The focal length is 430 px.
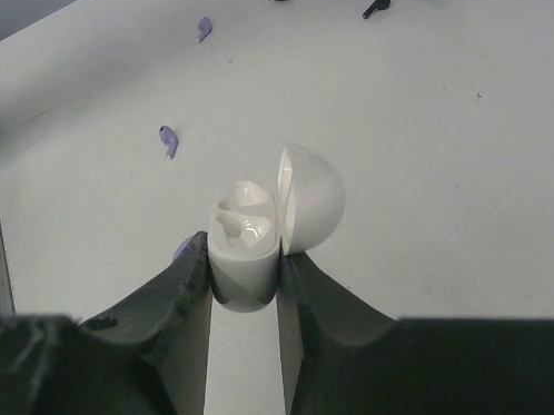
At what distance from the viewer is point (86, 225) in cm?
36.7

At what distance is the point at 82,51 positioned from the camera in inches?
20.04

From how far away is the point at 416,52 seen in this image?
1.297 feet

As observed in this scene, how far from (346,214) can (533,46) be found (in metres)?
0.224

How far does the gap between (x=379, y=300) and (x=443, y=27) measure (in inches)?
10.76

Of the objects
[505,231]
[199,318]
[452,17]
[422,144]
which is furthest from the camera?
[452,17]

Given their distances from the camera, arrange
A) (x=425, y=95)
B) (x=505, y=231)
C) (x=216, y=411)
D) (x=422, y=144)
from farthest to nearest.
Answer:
1. (x=425, y=95)
2. (x=422, y=144)
3. (x=505, y=231)
4. (x=216, y=411)

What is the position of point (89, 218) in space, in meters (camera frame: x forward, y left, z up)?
(0.369, 0.164, -0.010)

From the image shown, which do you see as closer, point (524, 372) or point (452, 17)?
point (524, 372)

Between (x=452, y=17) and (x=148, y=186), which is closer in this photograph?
(x=148, y=186)

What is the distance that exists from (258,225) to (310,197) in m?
0.017

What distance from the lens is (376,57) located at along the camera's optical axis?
403 millimetres

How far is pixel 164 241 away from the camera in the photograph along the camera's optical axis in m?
0.342

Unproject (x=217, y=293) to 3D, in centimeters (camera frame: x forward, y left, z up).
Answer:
(12.7, 1.8, -2.5)

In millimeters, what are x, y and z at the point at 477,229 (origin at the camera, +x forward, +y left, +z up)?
(299, -134, -15)

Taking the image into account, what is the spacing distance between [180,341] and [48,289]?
0.317 metres

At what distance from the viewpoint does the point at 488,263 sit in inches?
11.26

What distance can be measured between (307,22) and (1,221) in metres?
0.362

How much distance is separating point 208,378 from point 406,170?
20.5 centimetres

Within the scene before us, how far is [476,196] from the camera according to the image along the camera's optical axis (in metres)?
0.311

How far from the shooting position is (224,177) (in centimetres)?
36.4

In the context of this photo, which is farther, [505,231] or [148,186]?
[148,186]

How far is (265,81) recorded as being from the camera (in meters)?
0.415
